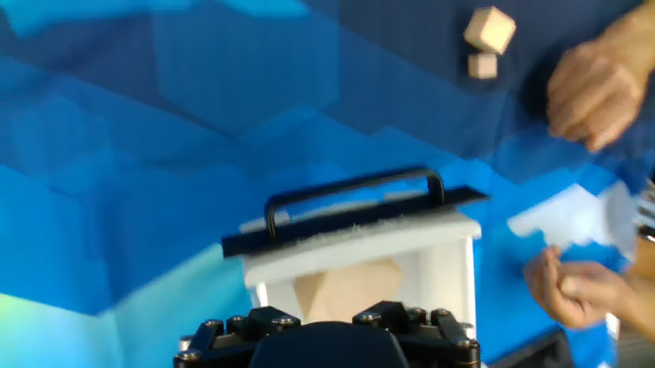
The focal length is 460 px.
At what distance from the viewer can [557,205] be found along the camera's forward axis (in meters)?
0.565

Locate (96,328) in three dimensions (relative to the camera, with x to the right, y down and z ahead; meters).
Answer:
(-0.245, 0.144, 0.484)

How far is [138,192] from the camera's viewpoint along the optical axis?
45.3 centimetres

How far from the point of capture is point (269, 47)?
0.441 m

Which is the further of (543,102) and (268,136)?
(543,102)

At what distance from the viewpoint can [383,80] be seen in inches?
18.69

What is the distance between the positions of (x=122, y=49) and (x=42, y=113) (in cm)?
9.2

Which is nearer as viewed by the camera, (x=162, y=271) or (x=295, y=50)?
(x=295, y=50)

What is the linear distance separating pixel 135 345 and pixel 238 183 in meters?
0.210

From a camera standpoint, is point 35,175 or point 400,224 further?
point 35,175

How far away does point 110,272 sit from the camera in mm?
470

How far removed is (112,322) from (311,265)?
29.2 centimetres

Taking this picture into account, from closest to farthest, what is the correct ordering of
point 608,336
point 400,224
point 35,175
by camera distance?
1. point 400,224
2. point 35,175
3. point 608,336

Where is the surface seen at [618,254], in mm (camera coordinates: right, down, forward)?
(374, 83, 604)

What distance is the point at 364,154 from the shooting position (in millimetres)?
493

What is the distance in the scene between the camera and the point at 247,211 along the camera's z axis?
19.00 inches

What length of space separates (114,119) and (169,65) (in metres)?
0.071

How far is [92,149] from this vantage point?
1.419 feet

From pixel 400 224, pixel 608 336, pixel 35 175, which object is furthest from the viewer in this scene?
pixel 608 336

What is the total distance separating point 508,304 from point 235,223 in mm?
358

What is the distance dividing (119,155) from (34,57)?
107 mm

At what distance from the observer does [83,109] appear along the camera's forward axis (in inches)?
16.57

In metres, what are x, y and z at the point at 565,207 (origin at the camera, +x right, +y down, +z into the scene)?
(0.286, 0.020, 0.568)
